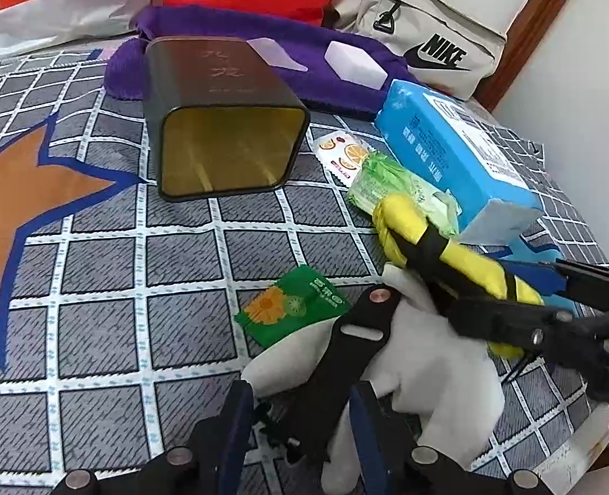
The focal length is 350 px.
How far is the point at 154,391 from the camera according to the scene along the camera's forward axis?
0.394ft

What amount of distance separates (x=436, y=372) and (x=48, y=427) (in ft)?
0.515

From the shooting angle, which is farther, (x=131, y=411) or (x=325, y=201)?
(x=325, y=201)

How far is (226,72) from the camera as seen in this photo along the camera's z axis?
178 millimetres

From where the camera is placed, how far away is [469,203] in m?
0.228

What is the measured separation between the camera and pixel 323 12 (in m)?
0.461

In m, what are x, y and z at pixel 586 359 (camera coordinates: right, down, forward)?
(0.097, 0.033, 0.084)

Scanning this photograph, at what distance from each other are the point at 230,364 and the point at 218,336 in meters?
0.014

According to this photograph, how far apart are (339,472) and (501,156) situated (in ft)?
0.933

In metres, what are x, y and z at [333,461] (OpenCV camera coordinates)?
(0.011, 0.076, 0.107)

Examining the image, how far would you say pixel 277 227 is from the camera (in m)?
0.198

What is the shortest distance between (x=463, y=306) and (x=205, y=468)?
0.371 ft

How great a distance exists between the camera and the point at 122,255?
0.154m

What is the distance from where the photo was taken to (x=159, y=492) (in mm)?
55

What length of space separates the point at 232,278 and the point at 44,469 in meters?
0.124

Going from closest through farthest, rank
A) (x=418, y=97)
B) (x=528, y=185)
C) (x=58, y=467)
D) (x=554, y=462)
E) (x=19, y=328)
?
(x=58, y=467), (x=19, y=328), (x=554, y=462), (x=418, y=97), (x=528, y=185)

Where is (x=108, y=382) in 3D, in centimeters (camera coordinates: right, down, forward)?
(-8.0, 5.2, 11.6)

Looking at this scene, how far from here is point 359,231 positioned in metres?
0.221

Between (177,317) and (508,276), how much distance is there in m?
0.148

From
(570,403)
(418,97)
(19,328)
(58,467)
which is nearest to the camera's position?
(58,467)

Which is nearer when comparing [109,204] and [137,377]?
[137,377]

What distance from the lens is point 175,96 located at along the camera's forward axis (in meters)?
0.150

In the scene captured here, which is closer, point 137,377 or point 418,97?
point 137,377
